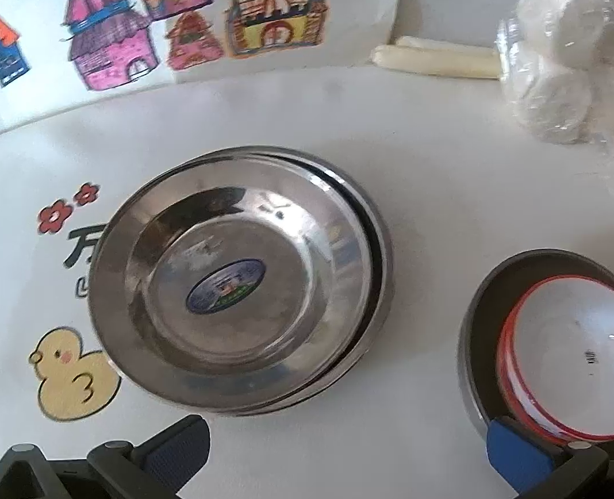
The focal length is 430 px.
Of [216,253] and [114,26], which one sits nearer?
[216,253]

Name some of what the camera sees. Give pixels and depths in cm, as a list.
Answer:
- grey bowl [481,323]: 19.4 cm
- printed duck [71,377]: 23.2 cm

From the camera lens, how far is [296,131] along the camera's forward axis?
0.329 meters

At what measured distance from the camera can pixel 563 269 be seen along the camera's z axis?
20.5cm

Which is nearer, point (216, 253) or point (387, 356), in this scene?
point (387, 356)

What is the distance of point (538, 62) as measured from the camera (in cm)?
28.0

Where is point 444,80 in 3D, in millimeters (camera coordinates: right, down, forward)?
(121, -160, 361)

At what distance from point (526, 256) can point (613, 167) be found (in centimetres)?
18.2

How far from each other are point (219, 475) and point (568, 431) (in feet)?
0.585

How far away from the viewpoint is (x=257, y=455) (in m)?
0.211

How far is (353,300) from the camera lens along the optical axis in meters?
0.230

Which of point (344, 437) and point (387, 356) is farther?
point (387, 356)

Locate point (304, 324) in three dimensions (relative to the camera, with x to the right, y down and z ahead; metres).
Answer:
(-0.002, 0.042, 0.238)

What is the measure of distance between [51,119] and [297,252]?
29.2cm

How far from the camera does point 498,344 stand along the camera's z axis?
187mm

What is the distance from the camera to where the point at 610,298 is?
191 millimetres

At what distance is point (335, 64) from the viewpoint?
1.210ft

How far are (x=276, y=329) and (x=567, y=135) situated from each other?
0.294 metres
